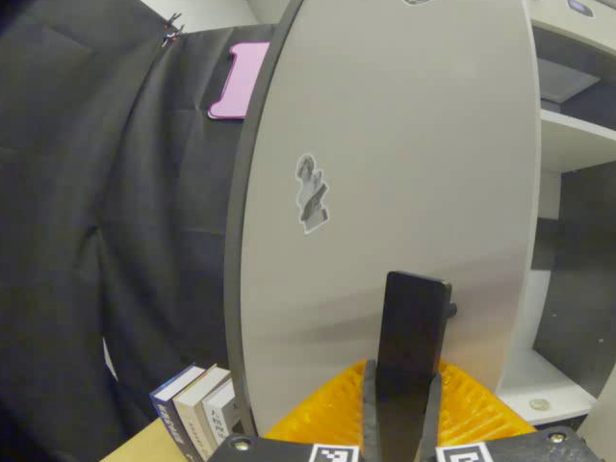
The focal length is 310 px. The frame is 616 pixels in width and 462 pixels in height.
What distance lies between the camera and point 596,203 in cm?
13.3

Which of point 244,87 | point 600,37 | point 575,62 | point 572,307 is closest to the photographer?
point 600,37

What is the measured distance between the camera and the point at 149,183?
34.4 centimetres

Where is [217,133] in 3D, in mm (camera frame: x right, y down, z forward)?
(-115, -127, 342)

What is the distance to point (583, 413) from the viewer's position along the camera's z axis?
0.10 metres

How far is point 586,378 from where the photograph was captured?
0.364 feet

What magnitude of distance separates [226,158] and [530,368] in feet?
1.23

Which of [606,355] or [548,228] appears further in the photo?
[548,228]

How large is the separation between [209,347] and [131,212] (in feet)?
0.69

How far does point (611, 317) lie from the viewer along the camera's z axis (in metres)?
0.10

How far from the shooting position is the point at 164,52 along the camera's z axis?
35.3 cm

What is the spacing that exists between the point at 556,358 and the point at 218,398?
0.25m

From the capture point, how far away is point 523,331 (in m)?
0.19

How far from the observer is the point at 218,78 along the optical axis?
344 millimetres

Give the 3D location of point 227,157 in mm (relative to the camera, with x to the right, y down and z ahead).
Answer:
(-97, -93, 339)

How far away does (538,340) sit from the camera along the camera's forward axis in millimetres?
184

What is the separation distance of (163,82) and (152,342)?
0.39 metres

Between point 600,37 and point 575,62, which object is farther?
point 575,62

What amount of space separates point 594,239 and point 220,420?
11.51 inches

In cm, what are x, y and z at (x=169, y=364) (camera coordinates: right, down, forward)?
(-20.8, 20.5, 36.4)

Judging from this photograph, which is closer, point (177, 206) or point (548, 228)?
point (548, 228)

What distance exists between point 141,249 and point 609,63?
480mm

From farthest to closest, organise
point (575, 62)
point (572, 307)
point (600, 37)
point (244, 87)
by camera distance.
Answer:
1. point (244, 87)
2. point (572, 307)
3. point (575, 62)
4. point (600, 37)
